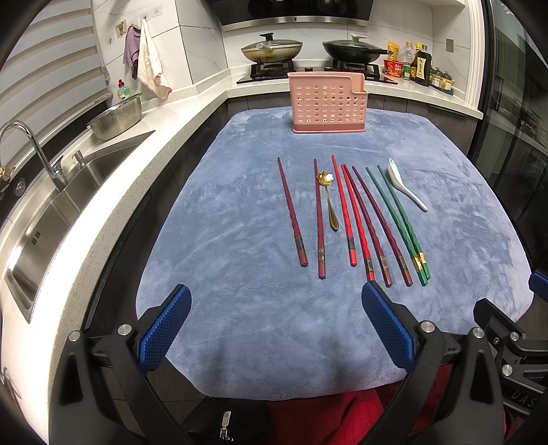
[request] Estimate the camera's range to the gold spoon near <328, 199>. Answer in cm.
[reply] 31.7 cm.
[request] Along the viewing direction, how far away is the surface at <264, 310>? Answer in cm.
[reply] 21.7 cm.
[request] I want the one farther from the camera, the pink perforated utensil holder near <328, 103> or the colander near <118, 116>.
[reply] The colander.
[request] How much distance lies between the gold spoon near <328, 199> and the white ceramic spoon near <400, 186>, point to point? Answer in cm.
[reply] 13.6 cm.
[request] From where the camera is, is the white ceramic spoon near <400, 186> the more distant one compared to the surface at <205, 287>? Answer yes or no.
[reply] Yes.
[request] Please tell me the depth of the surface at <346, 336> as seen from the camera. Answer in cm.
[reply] 18.6 cm.
